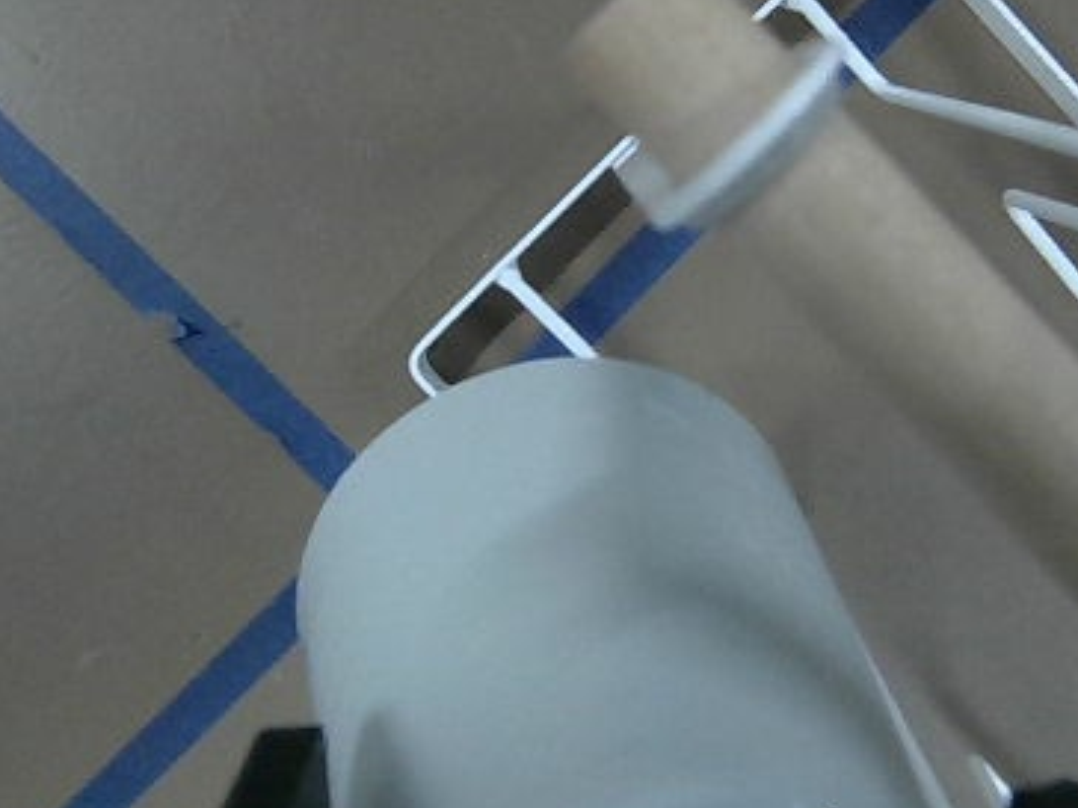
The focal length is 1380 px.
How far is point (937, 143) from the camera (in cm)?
27.4
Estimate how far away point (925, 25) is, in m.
0.272
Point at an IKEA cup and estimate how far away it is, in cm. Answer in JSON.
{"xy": [584, 605], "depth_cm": 14.7}
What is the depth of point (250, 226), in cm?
28.0
